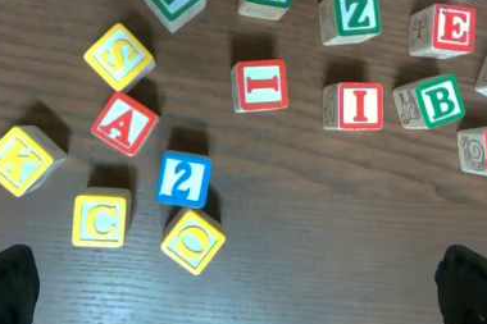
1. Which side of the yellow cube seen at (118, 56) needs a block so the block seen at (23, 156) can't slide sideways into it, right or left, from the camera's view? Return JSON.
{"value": "left"}
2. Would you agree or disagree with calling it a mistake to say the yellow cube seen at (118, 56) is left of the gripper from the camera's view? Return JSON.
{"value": "disagree"}
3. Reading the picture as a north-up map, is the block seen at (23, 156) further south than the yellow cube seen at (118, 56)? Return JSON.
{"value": "yes"}
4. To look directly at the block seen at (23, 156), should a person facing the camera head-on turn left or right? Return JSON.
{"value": "right"}
